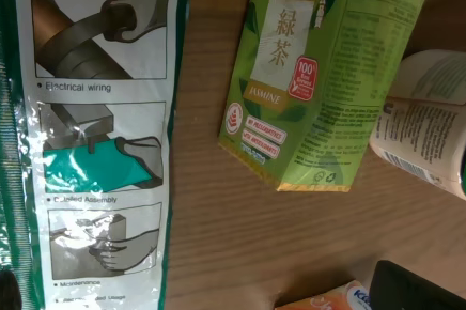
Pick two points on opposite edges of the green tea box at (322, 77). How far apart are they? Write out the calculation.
Actual span ≈ 6.4 cm
Endpoints: (237, 57), (387, 92)
Span in pixels = √((387 − 237)² + (92 − 57)²) = 154 px
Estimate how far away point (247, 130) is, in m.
0.151
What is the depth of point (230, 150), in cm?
16.5
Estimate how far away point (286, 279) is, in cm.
24.1
